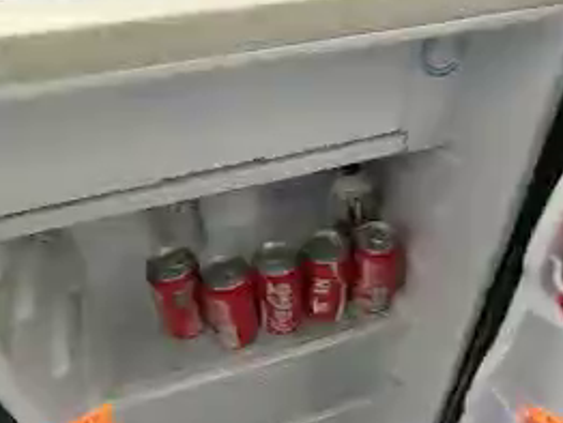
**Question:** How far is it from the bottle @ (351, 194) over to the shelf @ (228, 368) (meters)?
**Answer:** 0.241 meters

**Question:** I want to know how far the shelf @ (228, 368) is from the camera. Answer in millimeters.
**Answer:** 562 millimeters

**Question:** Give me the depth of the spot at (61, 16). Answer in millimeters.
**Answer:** 250 millimeters

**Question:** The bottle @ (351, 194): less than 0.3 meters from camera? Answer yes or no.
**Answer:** no

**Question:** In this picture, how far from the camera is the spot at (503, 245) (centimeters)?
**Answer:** 44.4 centimeters

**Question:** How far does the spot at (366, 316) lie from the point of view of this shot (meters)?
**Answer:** 0.612 meters

